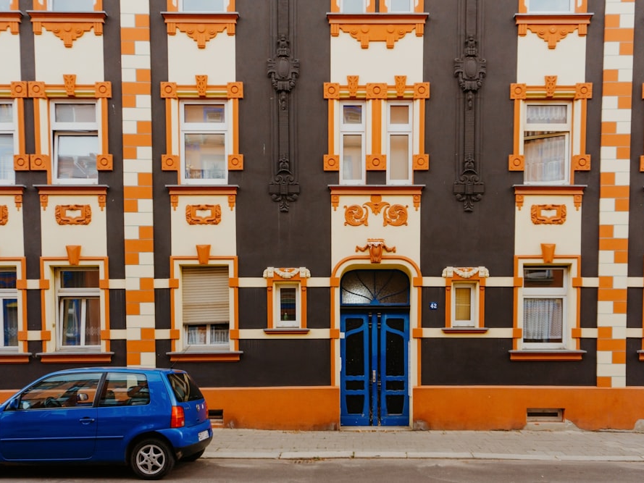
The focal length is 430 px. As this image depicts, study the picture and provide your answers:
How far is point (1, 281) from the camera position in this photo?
8601 millimetres

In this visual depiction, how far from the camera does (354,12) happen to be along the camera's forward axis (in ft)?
27.6

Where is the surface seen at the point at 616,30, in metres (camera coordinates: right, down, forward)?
(5.66, -4.07, 8.32)

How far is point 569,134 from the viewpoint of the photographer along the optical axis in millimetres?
8591

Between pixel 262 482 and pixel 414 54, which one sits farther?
pixel 414 54

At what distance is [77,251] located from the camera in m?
8.33

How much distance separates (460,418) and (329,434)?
256 centimetres

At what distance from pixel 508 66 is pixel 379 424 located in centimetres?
751

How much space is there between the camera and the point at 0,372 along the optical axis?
27.4 ft

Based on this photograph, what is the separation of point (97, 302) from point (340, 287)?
4.92 metres

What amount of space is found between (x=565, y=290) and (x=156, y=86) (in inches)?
356

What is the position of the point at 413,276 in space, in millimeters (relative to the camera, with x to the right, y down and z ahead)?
(1799, 685, 8528)

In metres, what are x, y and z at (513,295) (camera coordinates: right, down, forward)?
(3.77, 1.07, 8.53)

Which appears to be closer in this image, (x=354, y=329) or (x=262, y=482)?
(x=262, y=482)

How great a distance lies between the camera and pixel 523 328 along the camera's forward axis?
868 cm

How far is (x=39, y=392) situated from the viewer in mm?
6208

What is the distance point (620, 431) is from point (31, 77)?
43.5 ft

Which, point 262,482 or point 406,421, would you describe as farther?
point 406,421

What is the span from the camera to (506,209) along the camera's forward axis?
8478 mm

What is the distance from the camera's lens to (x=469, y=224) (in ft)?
27.9

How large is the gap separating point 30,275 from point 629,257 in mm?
11715
